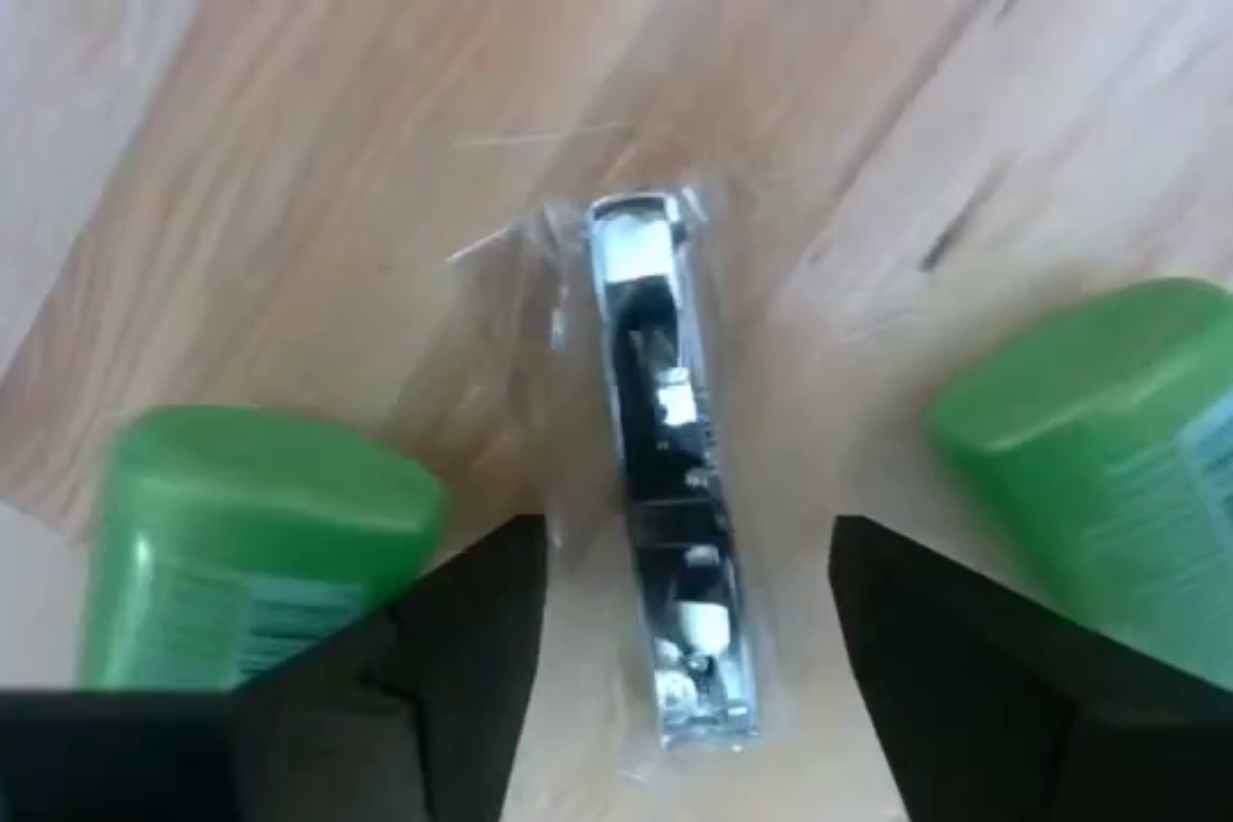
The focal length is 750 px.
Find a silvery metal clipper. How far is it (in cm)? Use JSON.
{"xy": [641, 226], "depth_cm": 9.3}
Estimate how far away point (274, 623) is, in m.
0.07
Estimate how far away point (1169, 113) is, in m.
0.10
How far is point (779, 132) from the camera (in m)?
0.10
